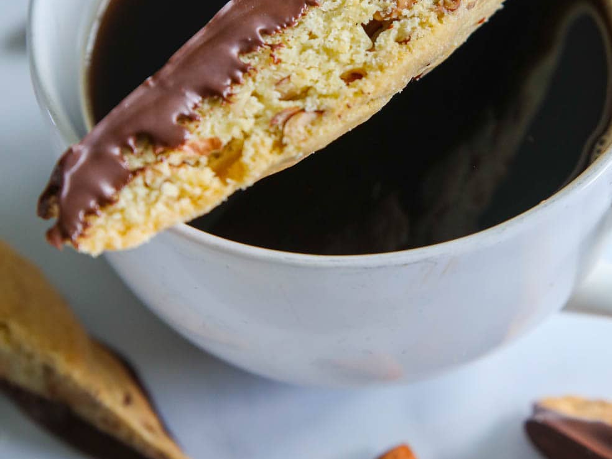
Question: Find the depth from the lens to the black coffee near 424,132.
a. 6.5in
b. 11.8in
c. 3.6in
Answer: b.

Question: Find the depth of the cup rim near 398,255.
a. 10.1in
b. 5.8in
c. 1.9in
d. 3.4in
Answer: a.

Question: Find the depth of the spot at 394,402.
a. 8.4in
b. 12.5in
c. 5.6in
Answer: b.

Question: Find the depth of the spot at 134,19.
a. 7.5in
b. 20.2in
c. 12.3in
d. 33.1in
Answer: c.

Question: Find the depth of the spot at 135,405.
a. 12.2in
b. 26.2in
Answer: a.

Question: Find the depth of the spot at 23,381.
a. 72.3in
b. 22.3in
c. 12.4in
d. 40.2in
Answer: c.

